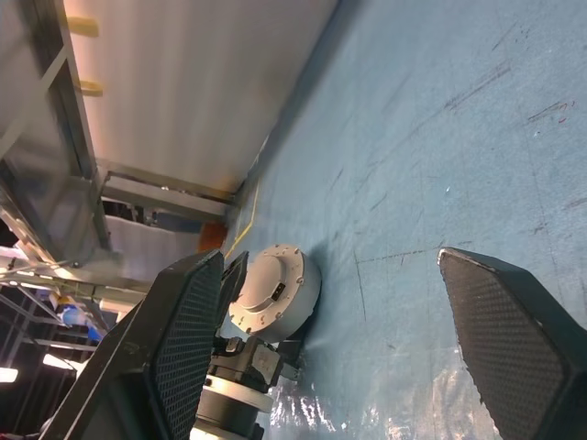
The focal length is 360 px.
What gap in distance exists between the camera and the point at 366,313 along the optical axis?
0.269 metres

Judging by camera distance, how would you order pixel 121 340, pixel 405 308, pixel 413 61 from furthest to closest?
pixel 413 61, pixel 405 308, pixel 121 340

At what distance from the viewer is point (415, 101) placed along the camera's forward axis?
0.279 meters

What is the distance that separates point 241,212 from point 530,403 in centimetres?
91.2

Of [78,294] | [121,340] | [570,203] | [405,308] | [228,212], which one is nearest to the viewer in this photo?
[121,340]

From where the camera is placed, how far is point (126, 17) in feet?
2.093

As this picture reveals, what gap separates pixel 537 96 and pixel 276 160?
22.80 inches

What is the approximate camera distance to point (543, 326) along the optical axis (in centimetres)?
6.5

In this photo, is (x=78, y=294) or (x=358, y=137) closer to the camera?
(x=358, y=137)

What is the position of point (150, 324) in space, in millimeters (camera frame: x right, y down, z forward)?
(-26, 20, 67)

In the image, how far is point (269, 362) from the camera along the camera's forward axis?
0.946 feet

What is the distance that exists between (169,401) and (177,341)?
11 millimetres

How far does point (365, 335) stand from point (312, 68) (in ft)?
1.677

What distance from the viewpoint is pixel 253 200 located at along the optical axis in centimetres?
85.7

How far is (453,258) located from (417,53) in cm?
25.2

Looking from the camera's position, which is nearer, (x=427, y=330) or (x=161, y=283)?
(x=161, y=283)

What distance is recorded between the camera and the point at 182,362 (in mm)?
73

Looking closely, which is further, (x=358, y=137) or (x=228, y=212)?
(x=228, y=212)

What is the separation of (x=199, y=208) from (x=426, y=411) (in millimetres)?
940

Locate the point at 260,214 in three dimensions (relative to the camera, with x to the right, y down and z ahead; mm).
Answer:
(-61, -11, 748)

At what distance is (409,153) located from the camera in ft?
0.879

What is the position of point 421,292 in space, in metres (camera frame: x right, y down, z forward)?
(0.079, 0.044, 0.217)

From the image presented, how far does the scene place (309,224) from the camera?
44.4cm
